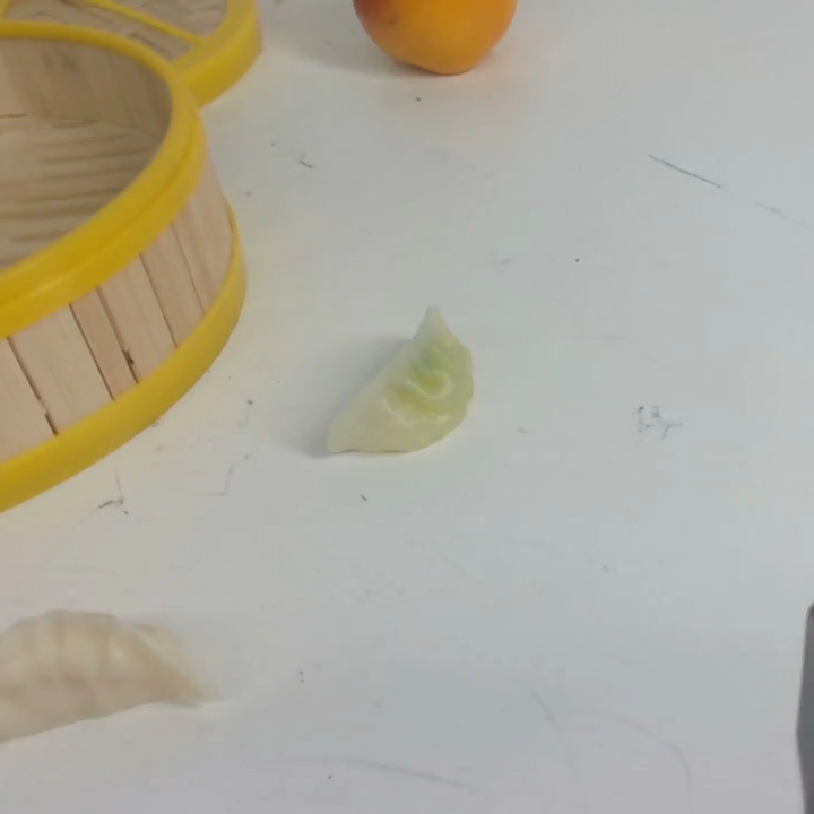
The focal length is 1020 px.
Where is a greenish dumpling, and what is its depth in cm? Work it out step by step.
Position in the image: (403, 391)
Edge pixels: (376, 374), (446, 435)
Size in pixels = sqrt((446 - 376)^2 + (435 - 374)^2) = 93 px
Real size: about 2.8 cm
Depth = focal length * real size / size in pixels = 1020 * 2.8 / 93 = 30.7 cm
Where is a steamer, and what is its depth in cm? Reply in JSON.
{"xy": [32, 284], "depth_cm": 27.7}
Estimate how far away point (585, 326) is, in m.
0.353
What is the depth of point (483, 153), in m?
0.445
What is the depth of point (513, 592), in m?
0.270
